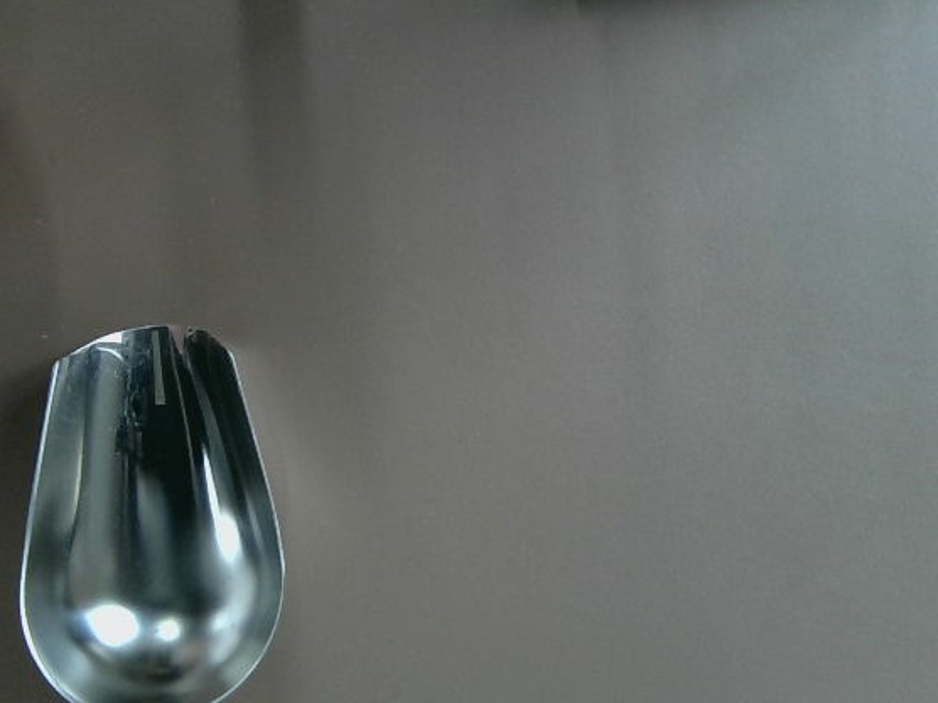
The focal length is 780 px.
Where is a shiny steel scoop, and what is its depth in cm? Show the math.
Location: (152, 580)
Edge pixels: (27, 525), (280, 553)
Size in pixels = √((280 − 27)² + (553 − 525)²) = 255 px
Actual size ≈ 9.7 cm
Distance = focal length × actual size ÷ size in pixels = 780 × 9.7 ÷ 255 = 29.7 cm
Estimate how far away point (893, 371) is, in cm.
34.0
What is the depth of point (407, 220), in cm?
32.8
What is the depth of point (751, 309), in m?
0.336
